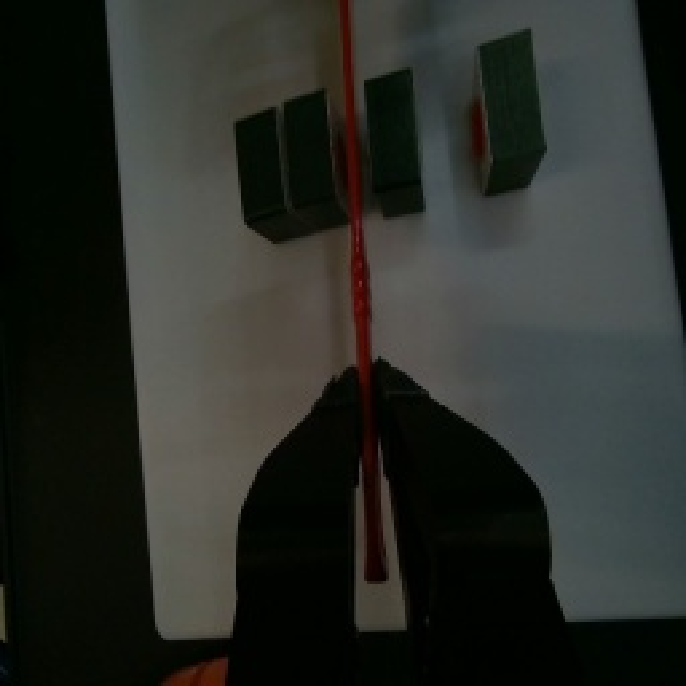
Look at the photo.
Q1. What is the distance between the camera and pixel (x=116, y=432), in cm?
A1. 24.5 centimetres

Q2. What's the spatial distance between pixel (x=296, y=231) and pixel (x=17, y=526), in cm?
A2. 22.8 centimetres

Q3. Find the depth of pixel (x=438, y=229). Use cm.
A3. 20.5 centimetres

